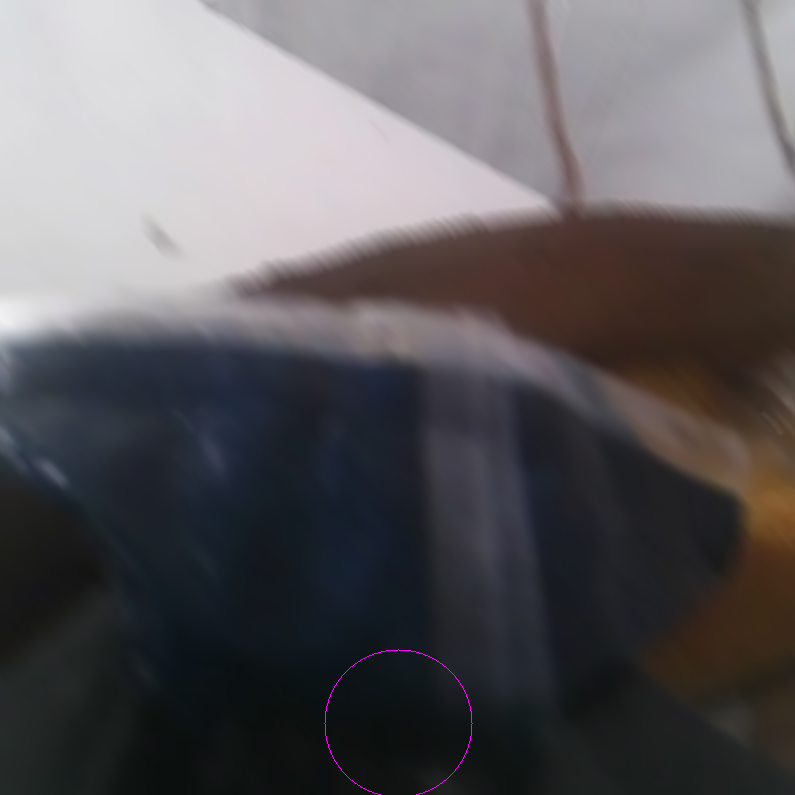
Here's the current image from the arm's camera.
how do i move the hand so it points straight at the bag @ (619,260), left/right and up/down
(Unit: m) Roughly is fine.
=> right: 0.08 and up: 0.02
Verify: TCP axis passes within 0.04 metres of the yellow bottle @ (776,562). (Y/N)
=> N
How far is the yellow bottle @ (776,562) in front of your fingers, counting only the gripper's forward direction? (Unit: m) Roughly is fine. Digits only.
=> 0.06
